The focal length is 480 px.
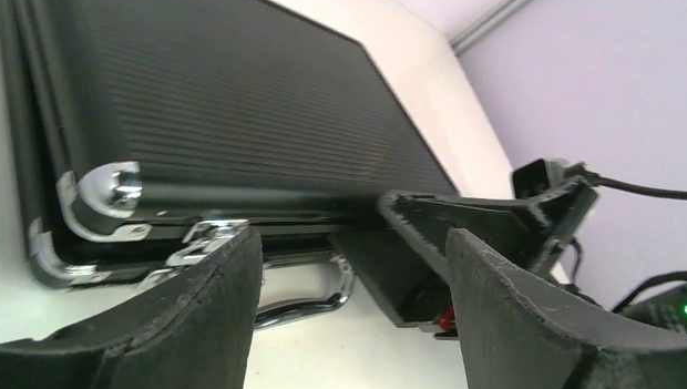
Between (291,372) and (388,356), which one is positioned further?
(388,356)

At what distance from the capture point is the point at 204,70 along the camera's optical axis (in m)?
0.267

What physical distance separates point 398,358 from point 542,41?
753 millimetres

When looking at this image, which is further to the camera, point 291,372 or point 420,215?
point 291,372

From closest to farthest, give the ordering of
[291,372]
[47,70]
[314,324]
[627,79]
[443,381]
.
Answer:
[47,70] → [291,372] → [314,324] → [443,381] → [627,79]

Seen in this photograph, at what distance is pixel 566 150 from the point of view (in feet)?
2.787

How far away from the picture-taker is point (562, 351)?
65 mm

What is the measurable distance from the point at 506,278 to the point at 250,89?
0.225 m

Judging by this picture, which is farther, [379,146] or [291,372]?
[379,146]

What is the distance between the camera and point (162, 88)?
9.17 inches

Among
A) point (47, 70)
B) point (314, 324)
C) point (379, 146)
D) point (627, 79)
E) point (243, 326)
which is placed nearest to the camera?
point (243, 326)

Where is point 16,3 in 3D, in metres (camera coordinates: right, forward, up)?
(-0.167, 0.244, 0.097)

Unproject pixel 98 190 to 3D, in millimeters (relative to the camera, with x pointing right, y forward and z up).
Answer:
(-91, 179, 2)

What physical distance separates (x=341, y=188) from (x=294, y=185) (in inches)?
1.42

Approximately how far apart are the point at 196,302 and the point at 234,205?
0.136 metres

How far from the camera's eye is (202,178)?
0.699 feet

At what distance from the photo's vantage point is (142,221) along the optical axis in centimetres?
19.1

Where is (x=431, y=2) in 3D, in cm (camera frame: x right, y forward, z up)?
(16.9, 89.4, 36.7)

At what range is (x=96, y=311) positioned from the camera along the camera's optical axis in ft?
0.766

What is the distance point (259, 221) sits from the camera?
0.780ft

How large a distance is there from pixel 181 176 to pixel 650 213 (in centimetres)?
79.1

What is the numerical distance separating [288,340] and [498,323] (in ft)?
0.763

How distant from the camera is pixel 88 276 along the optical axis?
0.207 m
